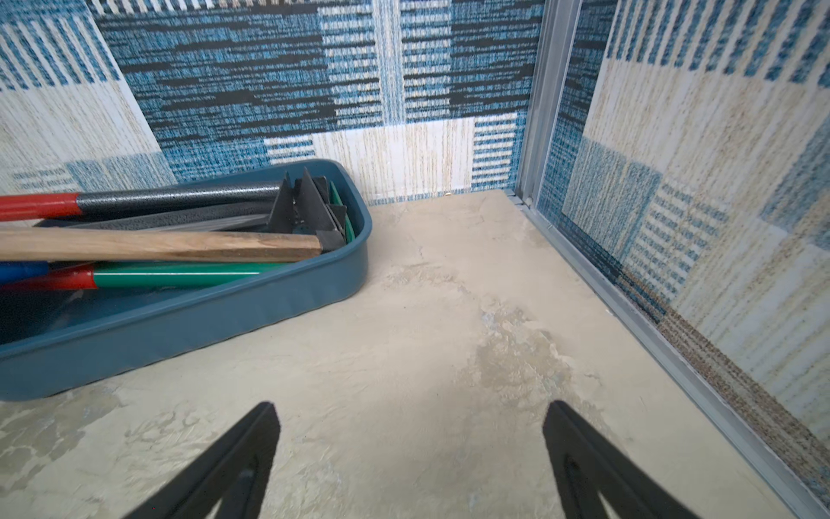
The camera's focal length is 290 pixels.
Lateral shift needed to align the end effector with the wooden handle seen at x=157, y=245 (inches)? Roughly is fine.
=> Left by 8 inches
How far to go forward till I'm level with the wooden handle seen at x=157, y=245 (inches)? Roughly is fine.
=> 6 inches
